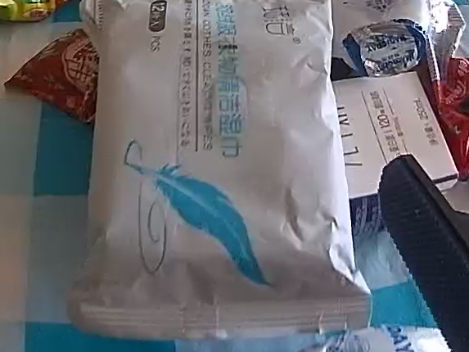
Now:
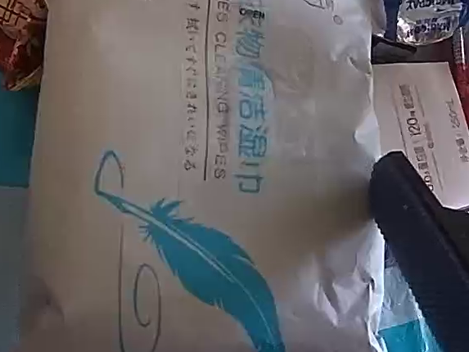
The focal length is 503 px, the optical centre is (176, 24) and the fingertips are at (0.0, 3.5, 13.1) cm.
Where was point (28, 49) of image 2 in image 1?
[92, 97]
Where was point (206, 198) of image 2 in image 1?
[198, 161]
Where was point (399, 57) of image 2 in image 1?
[366, 75]
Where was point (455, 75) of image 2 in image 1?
[427, 85]
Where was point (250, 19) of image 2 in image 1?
[226, 50]
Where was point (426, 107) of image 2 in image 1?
[394, 106]
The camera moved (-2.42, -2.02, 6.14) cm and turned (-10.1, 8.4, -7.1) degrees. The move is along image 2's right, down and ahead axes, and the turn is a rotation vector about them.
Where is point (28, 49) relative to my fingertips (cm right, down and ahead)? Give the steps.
Match in image 1: (92, 97)
Lens distortion: small
Corrected for the turn = (92, 97) rotated by (10.1, -8.4, 7.1) degrees = (12, -7)
Shift in y = -7 - 49 = -56 px
Pixels from centre = -7 - 24 = -31 px
Depth = (focal length * move down - pixels from centre * move ahead) / shift = (503 * (-2.02) - (-31) * 6.14) / (-56) = (-1016.06 - (-190.34)) / (-56) = -825.72 / (-56) = 14.7 cm
Right of the camera = (x - centre x) * depth / focal length = (28 - 176) * 14.7 / 503 = -4.3 cm
Down from the camera = (y - centre y) * depth / focal length = (49 - 24) * 14.7 / 503 = 0.7 cm
From the fingertips = (right, down, depth) - fingertips = (-4.3, 0.7, 14.7) - (0.0, 3.5, 13.1) = (-4.3, -2.8, 1.6) cm
Would the fingertips close on that exact spot? no
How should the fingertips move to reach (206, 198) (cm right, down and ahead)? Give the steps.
Match in image 1: (198, 161)
Lens distortion: small
Corrected for the turn = (198, 161) rotated by (10.1, -8.4, 7.1) degrees = (113, 67)
Shift in y = 67 - 198 = -131 px
Pixels from centre = 67 - 24 = 43 px
Depth = (focal length * move down - pixels from centre * move ahead) / shift = (503 * (-2.02) - 43 * 6.14) / (-131) = (-1016.06 - 264.02) / (-131) = -1280.08 / (-131) = 9.8 cm
Right of the camera = (x - centre x) * depth / focal length = (206 - 176) * 9.8 / 503 = 0.6 cm
Down from the camera = (y - centre y) * depth / focal length = (198 - 24) * 9.8 / 503 = 3.4 cm
From the fingertips = (right, down, depth) - fingertips = (0.6, 3.4, 9.8) - (0.0, 3.5, 13.1) = (0.6, -0.1, -3.3) cm
Would the fingertips close on that exact spot? maybe
